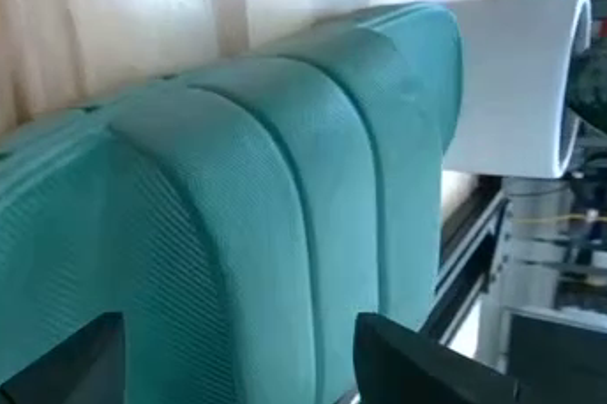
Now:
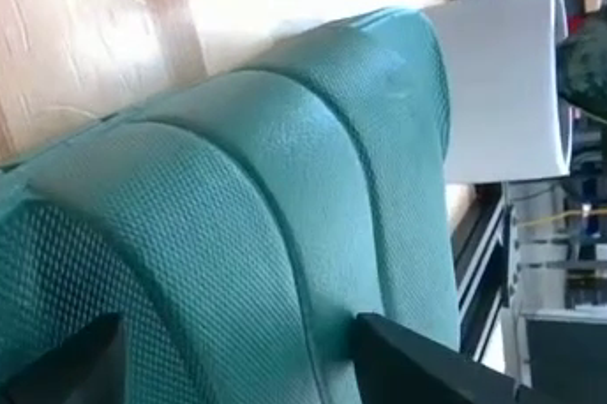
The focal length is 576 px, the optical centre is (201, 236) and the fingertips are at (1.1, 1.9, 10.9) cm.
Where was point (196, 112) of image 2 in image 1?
[241, 87]
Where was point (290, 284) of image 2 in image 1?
[302, 243]
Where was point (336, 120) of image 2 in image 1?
[355, 114]
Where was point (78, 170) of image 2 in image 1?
[148, 120]
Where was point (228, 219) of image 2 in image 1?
[262, 182]
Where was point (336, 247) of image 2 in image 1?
[343, 223]
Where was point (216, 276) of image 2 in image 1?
[247, 223]
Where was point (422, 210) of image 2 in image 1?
[420, 207]
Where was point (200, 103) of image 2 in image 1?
[244, 79]
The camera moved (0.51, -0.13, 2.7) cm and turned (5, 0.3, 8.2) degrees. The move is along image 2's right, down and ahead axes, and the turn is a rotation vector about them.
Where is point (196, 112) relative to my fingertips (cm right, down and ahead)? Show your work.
Same point in image 1: (241, 87)
Lens distortion: small
Without the rotation = (241, 87) rotated by (-5, -0.3, -8.2) degrees = (220, 136)
Disparity in x = 220 - 196 = 24 px
Pixels from centre = 220 - 201 = 19 px
Depth = (focal length × move right - pixels from centre × move ahead) / disparity = (576 × 0.51 - 19 × 2.7) / 24 = (293.76 - 51.3) / 24 = 242.46 / 24 = 10.1 cm
Right of the camera = (x - centre x) × depth / focal length = (196 - 201) × 10.1 / 576 = -0.1 cm
Down from the camera = (y - centre y) × depth / focal length = (112 - 236) × 10.1 / 576 = -2.2 cm
From the fingertips = (right, down, depth) - fingertips = (-0.1, -2.2, 10.1) - (1.1, 1.9, 10.9) = (-1.2, -4.1, -0.8) cm
Between the fingers? no
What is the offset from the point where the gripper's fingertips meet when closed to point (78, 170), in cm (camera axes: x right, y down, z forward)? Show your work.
Same point in image 1: (148, 120)
Lens distortion: small
Without the rotation = (148, 120) rotated by (-5, -0.3, -8.2) degrees = (133, 180)
Disparity in x = 133 - 78 = 55 px
Pixels from centre = 133 - 201 = -68 px
Depth = (focal length × move right - pixels from centre × move ahead) / disparity = (576 × 0.51 - (-68) × 2.7) / 55 = (293.76 - (-183.6)) / 55 = 477.36 / 55 = 8.7 cm
Right of the camera = (x - centre x) × depth / focal length = (78 - 201) × 8.7 / 576 = -1.9 cm
Down from the camera = (y - centre y) × depth / focal length = (170 - 236) × 8.7 / 576 = -1.0 cm
From the fingertips = (right, down, depth) - fingertips = (-1.9, -1.0, 8.7) - (1.1, 1.9, 10.9) = (-3.0, -2.9, -2.2) cm
Between the fingers? no
